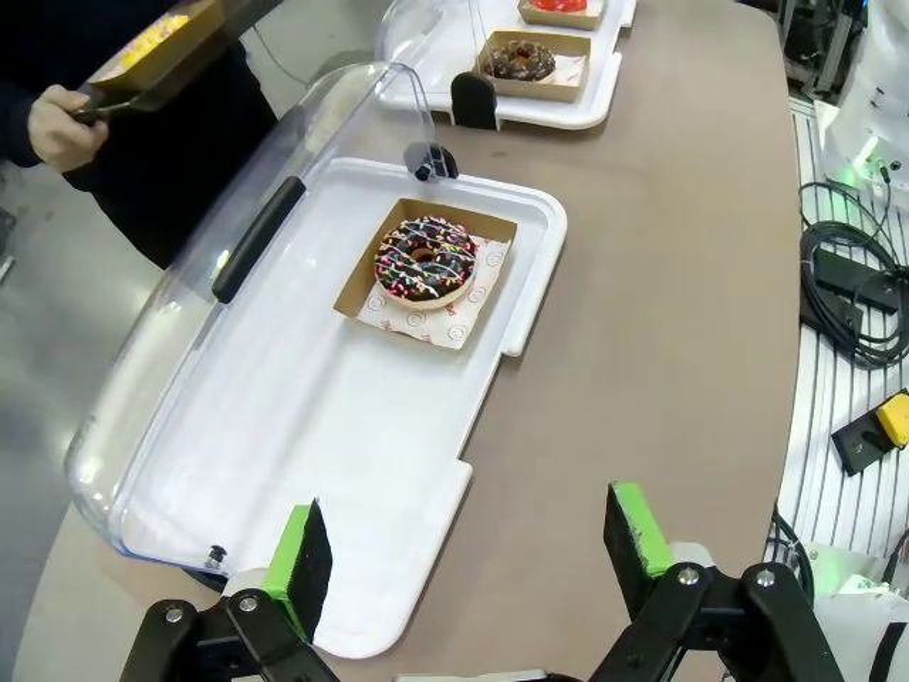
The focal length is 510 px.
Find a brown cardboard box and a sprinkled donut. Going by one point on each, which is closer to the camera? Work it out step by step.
Brown cardboard box: pixel (570, 46), depth ≈ 61.9 cm
Sprinkled donut: pixel (428, 256), depth ≈ 47.9 cm
Compare the depths: 47.9 < 61.9
Closer to the camera: sprinkled donut
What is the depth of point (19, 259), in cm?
217.2
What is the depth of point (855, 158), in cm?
62.7
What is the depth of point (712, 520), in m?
0.361
